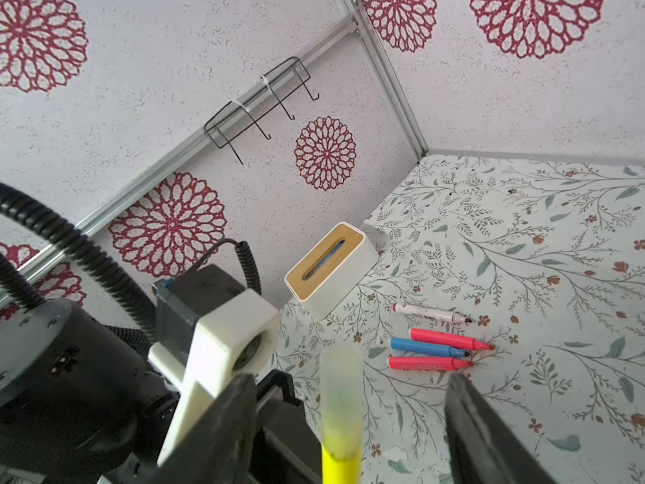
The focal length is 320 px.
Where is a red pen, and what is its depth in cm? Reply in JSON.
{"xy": [449, 340], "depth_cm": 43.5}
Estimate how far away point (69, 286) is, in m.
0.582
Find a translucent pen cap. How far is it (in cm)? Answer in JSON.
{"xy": [342, 396], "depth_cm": 11.0}
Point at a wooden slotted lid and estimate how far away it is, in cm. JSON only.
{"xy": [331, 268], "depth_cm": 62.1}
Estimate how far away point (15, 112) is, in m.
0.506
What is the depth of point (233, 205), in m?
0.703
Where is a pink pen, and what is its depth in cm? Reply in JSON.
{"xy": [427, 363], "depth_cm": 42.7}
